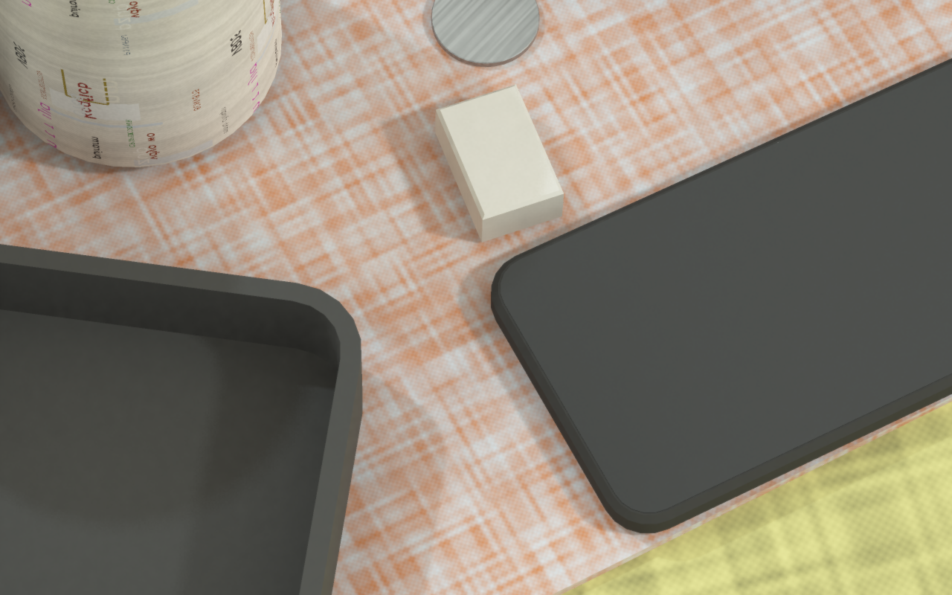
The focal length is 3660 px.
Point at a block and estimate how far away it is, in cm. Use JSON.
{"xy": [499, 163], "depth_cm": 82.3}
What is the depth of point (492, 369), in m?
0.813
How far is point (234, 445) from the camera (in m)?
0.800
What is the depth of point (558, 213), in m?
0.827
